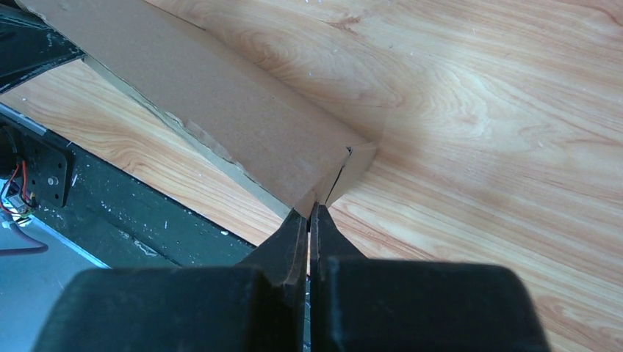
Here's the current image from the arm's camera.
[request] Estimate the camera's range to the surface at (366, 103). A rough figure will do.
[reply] Roughly 0.23 m from the viewpoint.
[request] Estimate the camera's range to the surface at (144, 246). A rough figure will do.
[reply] Roughly 0.34 m from the viewpoint.
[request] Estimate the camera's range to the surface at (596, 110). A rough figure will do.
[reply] Roughly 0.19 m from the viewpoint.
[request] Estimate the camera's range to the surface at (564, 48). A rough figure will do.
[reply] Roughly 0.19 m from the viewpoint.
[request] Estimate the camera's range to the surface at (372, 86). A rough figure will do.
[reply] Roughly 0.23 m from the viewpoint.
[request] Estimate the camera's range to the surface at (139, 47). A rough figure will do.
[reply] Roughly 0.17 m from the viewpoint.
